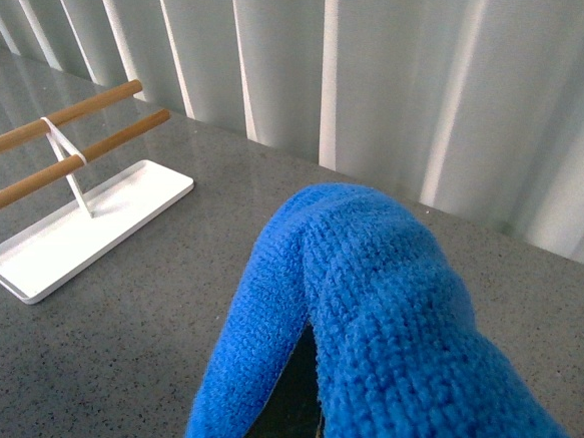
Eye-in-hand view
- the towel at (x=374, y=322) distance from the rack at (x=68, y=216): 532 mm
- the towel at (x=374, y=322) depth from viewpoint: 67 mm
- the surface at (x=297, y=264) / the surface at (x=38, y=285) distance: 428 mm
- distance camera to the surface at (x=38, y=285): 421 mm
